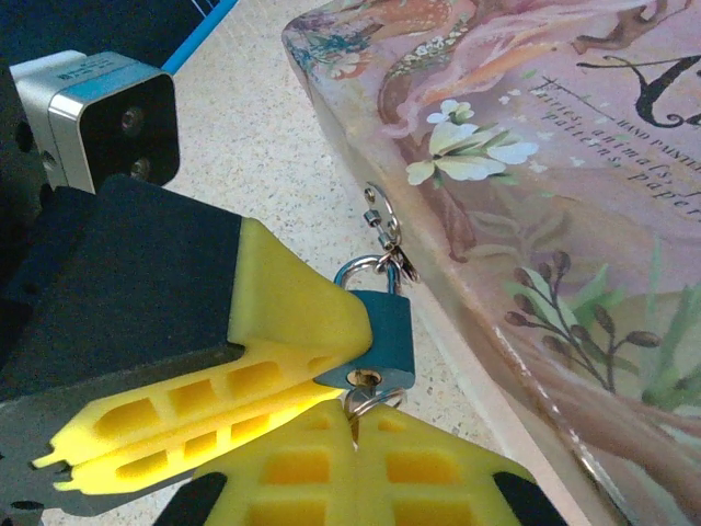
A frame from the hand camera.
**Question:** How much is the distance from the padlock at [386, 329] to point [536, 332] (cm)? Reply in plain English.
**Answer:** 3.6 centimetres or so.

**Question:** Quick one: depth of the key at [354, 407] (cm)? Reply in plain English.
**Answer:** Roughly 8.7 centimetres.

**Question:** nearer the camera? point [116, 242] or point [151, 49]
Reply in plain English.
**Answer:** The closer one is point [116, 242].

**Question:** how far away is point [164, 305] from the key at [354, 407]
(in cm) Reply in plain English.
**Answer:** It comes to 4.2 centimetres.

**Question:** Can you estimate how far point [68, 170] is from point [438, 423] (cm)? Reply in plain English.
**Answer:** Around 17.4 centimetres, point to point.

